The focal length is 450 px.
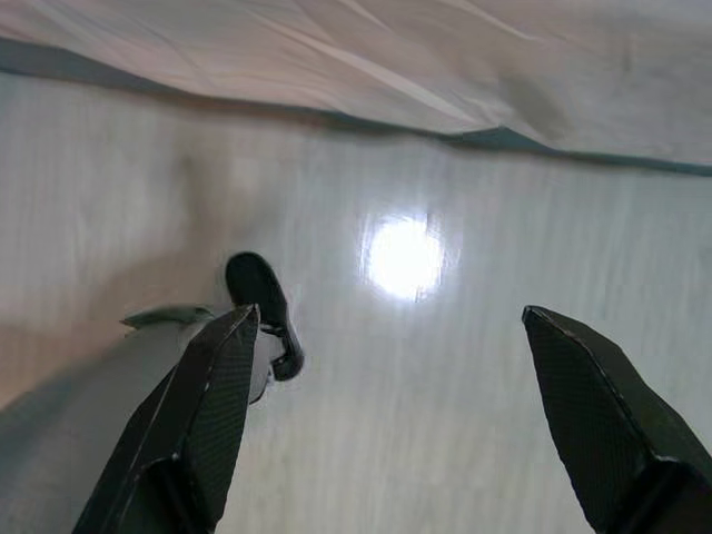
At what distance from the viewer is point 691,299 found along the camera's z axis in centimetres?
69.2

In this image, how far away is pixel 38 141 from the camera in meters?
0.624

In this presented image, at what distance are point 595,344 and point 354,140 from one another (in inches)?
23.17

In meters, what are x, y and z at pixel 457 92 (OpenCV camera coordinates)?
(0.081, -0.132, 0.358)

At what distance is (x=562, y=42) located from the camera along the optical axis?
0.273 meters

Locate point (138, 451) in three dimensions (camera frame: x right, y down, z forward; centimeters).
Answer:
(-3.2, 2.9, 6.7)

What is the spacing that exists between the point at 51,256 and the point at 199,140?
10.54 inches

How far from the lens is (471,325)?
680 millimetres

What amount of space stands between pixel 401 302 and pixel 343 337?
10.2cm

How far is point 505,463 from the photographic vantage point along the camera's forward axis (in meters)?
0.696

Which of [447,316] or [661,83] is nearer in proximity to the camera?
[661,83]

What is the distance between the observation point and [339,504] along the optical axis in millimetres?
697

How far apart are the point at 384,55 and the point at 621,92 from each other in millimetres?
173

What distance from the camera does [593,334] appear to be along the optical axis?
3.50 inches

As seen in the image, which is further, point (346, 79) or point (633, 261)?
point (633, 261)

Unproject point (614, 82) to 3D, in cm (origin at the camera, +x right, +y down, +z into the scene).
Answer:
(17.9, -12.2, 31.1)

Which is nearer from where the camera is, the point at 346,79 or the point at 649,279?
the point at 346,79

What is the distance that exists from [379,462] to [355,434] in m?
0.059

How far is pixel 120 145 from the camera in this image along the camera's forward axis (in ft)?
2.067

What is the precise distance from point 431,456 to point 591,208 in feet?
1.482

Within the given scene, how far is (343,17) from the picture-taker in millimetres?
289
